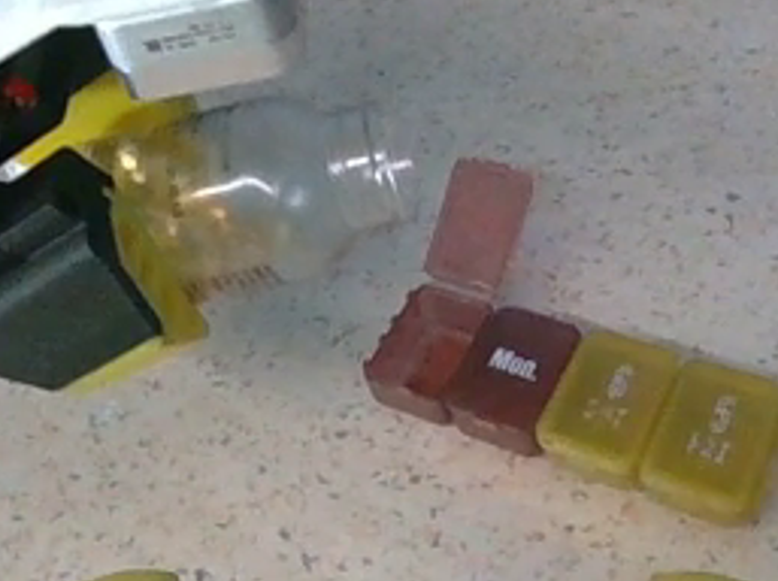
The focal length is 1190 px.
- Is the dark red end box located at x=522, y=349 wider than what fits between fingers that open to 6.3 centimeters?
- No
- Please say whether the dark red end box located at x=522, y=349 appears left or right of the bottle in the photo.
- Right
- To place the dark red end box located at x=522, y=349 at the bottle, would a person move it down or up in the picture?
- Up
